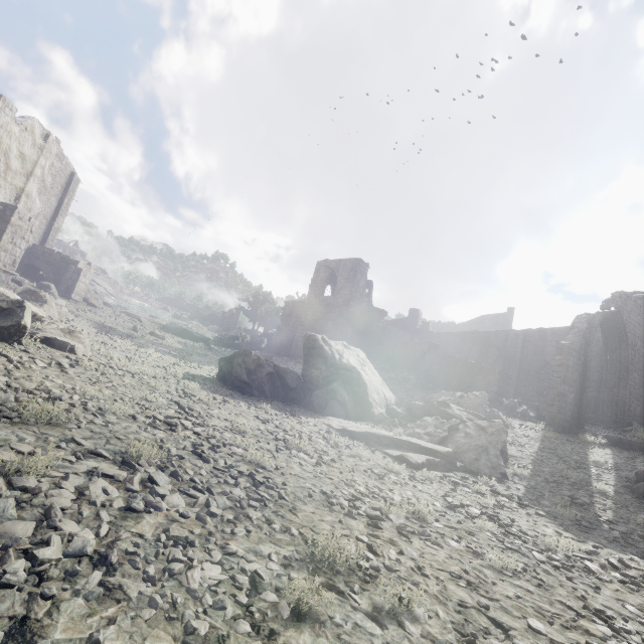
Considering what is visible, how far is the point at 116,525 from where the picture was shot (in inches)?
87.7

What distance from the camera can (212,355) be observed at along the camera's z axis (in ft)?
91.4

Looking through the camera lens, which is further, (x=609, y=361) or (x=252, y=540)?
(x=609, y=361)

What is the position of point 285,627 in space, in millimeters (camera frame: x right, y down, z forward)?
(-209, 1741, 1836)

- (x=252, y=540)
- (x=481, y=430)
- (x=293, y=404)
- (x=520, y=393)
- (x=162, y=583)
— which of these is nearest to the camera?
(x=162, y=583)

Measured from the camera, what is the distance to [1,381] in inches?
165

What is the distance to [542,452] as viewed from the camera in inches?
421

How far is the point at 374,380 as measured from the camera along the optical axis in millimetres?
16312

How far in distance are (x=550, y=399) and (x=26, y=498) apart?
55.3 ft

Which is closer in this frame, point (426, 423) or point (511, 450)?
point (511, 450)

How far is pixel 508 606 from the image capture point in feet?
9.33

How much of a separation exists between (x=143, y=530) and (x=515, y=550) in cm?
457

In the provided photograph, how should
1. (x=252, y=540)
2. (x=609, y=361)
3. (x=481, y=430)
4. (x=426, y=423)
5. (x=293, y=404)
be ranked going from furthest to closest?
(x=609, y=361) → (x=293, y=404) → (x=426, y=423) → (x=481, y=430) → (x=252, y=540)

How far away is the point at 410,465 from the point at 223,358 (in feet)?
30.1

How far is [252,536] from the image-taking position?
106 inches

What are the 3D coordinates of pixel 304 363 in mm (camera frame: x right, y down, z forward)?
(-797, 1890, 14570)

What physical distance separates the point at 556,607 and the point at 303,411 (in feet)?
33.0

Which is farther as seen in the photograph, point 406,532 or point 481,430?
point 481,430

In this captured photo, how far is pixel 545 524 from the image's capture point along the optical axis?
227 inches

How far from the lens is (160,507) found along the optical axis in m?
2.63

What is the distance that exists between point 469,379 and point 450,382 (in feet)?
4.83

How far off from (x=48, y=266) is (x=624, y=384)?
36.4m

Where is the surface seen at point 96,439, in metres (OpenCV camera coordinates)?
(-2.54, 1.32, 3.62)
